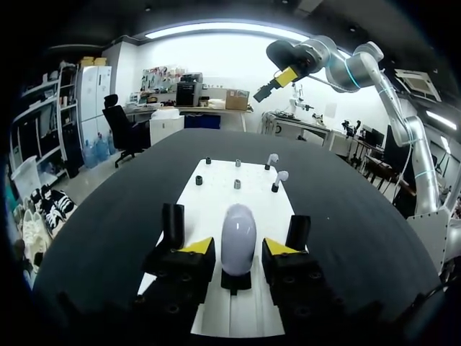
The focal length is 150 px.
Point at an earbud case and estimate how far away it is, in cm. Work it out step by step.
Pixel: (238, 234)
Edge pixels: (221, 239), (256, 239)
Size in the image = 256 - 221 = 35 px
True size ≈ 2.2 cm
Depth = focal length * true size / size in the image = 150 * 2.2 / 35 = 9.4 cm
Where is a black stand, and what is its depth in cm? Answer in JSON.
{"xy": [237, 279], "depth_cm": 9.1}
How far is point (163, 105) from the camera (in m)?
2.51
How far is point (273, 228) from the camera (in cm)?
17.1
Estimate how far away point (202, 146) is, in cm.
42.0
